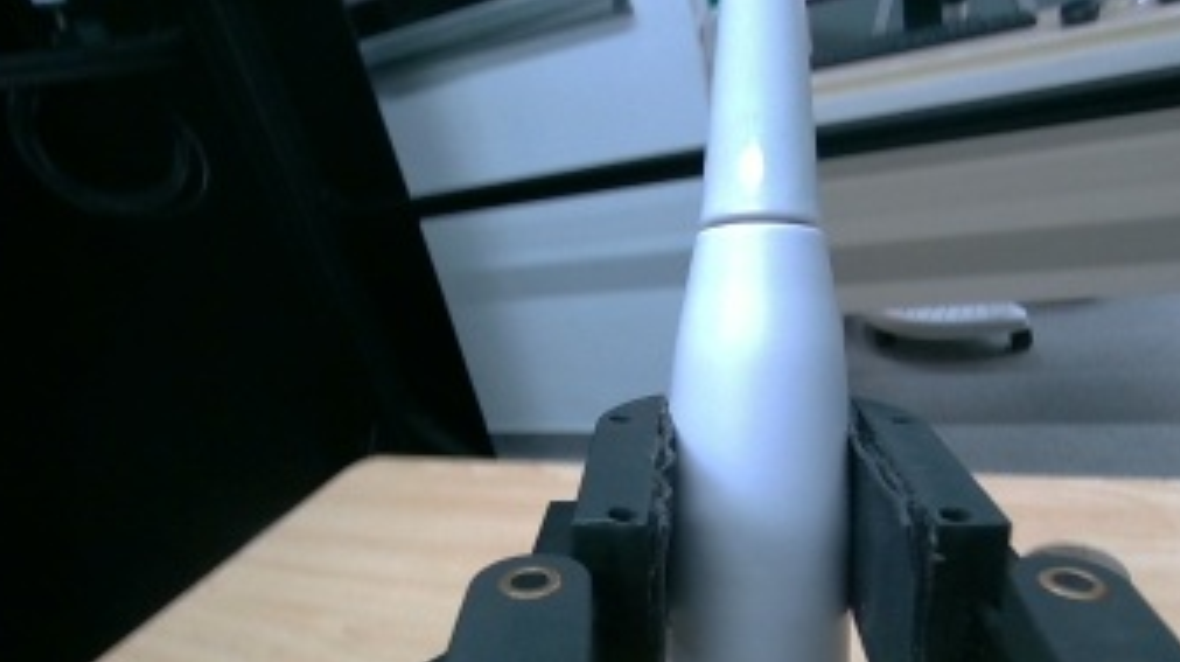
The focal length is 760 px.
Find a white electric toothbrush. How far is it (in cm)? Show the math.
Position in the image: (758, 390)
Endpoints: (670, 413), (845, 413)
Span in the image = 845 - 670 = 175 px
Real span ≈ 2.2 cm
Distance from the camera = focal length × real span / span in the image = 760 × 2.2 / 175 = 9.6 cm
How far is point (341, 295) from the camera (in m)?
1.424
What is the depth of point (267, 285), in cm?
143.9
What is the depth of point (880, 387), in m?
1.746
